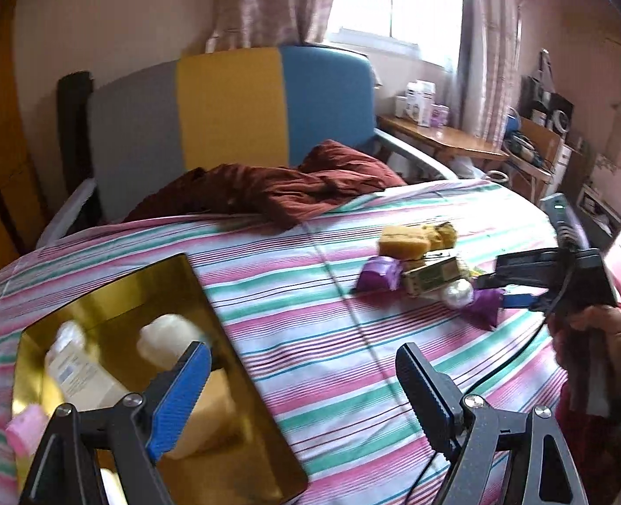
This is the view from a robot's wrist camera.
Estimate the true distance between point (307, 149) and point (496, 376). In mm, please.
~929 mm
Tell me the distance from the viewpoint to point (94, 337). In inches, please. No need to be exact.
10 in, roughly.
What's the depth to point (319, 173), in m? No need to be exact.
It's roughly 0.56 m from the lens.
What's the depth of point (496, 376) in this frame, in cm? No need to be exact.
Estimated at 23 cm.
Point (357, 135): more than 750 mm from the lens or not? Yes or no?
yes
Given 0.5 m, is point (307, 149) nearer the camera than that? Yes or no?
no
